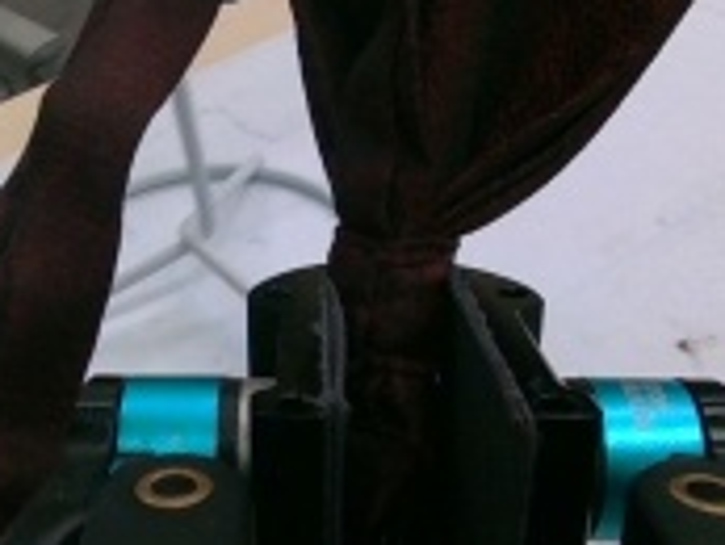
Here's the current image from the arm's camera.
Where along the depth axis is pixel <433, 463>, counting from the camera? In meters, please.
0.097 meters.
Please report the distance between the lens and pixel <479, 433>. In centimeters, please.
It's roughly 8.8 centimeters from the lens.
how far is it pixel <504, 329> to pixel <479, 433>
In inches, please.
Close to 0.5 inches.
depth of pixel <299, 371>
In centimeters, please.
The depth is 8.7 centimeters.
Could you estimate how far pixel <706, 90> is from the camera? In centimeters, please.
Somewhere near 39.5 centimeters.
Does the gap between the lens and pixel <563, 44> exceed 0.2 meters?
nope
